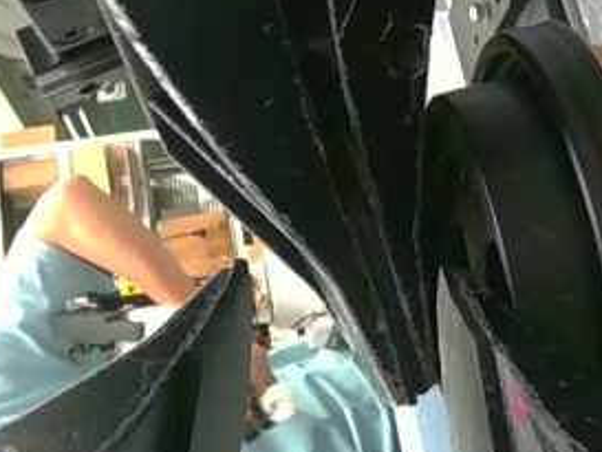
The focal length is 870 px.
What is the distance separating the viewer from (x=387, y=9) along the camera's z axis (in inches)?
4.94

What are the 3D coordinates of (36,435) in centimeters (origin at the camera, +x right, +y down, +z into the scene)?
(-2.4, 1.9, 8.2)

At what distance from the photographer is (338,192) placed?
0.144m

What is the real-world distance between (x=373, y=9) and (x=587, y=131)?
0.036m

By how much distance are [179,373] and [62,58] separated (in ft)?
0.314

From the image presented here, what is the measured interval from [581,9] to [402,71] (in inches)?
8.48

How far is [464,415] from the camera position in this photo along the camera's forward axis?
0.120 metres

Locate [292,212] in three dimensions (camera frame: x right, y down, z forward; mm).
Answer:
(-1, -2, 142)

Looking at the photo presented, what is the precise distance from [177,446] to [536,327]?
5.3 cm

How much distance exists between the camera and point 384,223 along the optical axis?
0.150 metres

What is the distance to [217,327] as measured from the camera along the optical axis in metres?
0.116

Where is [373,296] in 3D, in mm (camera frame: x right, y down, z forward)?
(13, 13, 158)

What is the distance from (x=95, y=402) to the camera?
0.299ft

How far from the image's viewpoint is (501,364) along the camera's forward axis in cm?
9.8

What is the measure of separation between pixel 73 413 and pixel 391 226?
75 mm

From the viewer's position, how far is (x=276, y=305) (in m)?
1.111

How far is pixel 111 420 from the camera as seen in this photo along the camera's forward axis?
8.6 centimetres
